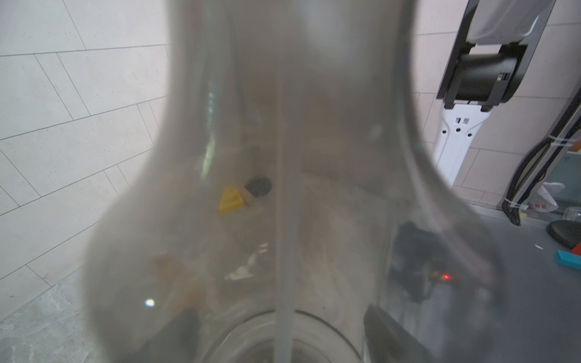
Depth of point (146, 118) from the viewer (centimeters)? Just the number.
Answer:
62.2
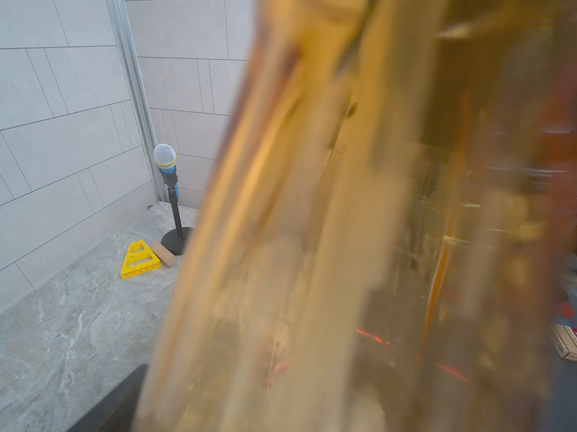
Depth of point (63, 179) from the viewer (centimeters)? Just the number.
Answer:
60.9
